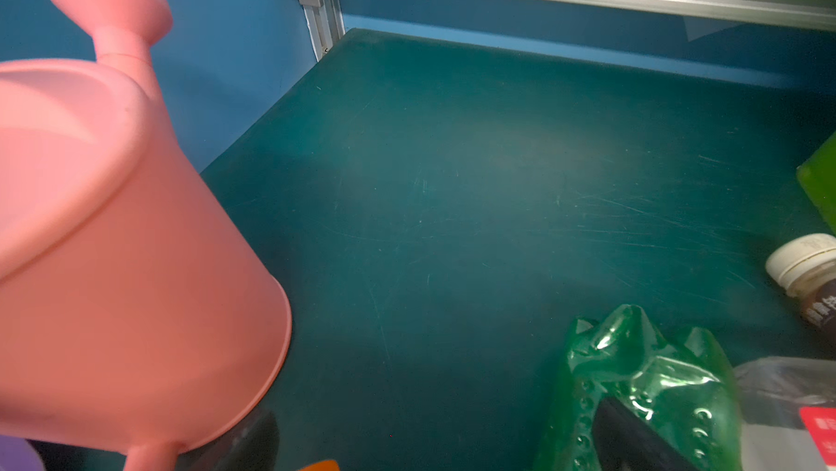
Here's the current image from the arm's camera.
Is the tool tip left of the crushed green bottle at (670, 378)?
Yes
